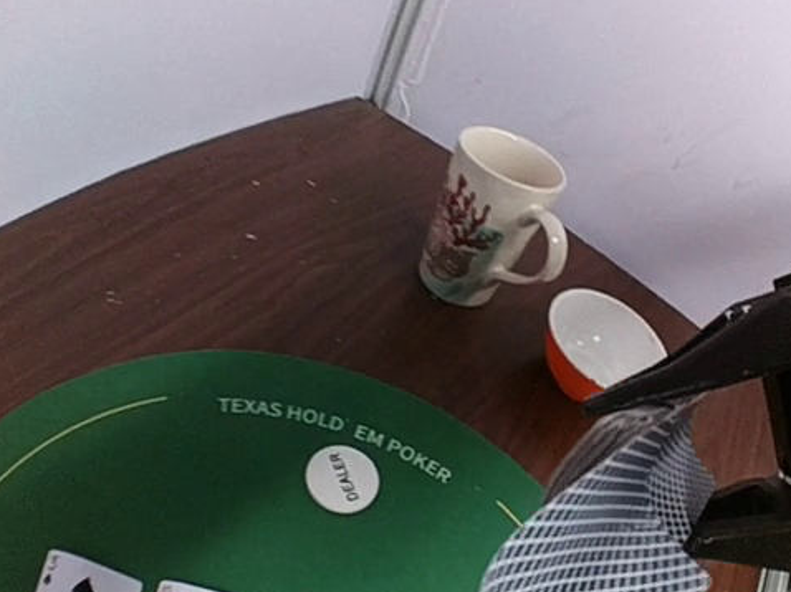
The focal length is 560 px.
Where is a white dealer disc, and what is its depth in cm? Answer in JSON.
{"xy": [343, 477], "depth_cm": 34.3}
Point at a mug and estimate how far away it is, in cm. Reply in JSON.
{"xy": [503, 186], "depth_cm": 39.2}
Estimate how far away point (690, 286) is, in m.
0.676
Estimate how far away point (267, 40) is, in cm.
50.3
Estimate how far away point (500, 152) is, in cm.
45.3
